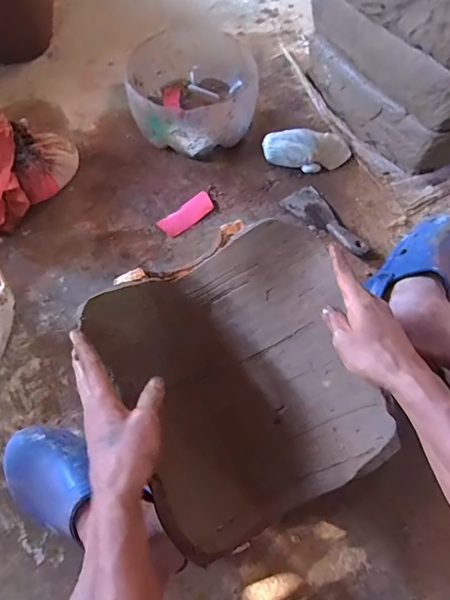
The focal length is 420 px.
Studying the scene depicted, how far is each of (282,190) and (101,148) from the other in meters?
0.365

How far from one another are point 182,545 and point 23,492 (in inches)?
9.49

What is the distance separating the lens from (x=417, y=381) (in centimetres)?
38.9

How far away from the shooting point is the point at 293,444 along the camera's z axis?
0.515 meters

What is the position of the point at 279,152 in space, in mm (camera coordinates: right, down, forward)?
(99, -269, 762)

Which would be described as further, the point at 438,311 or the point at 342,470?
the point at 438,311

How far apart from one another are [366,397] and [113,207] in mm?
541

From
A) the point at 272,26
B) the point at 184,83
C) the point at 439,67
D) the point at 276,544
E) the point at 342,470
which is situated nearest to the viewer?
the point at 342,470

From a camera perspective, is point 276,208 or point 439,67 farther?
point 276,208

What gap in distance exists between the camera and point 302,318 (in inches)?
20.64

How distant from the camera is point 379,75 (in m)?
0.720

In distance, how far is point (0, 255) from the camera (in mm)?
708

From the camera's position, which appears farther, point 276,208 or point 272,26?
point 272,26

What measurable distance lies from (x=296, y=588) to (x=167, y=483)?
24.8 centimetres

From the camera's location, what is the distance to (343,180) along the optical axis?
2.586 ft

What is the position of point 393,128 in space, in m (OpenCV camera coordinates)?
(0.300, -0.306, 0.746)

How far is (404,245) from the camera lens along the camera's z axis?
2.086 feet

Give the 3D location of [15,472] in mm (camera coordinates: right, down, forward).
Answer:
(-249, 205, 499)

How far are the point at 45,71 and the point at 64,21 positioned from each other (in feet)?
0.576

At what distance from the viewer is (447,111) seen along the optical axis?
640mm

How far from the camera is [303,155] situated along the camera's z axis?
763 millimetres

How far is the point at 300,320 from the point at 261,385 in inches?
4.05

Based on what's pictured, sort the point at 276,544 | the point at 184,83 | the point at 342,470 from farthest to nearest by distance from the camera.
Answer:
the point at 184,83
the point at 276,544
the point at 342,470
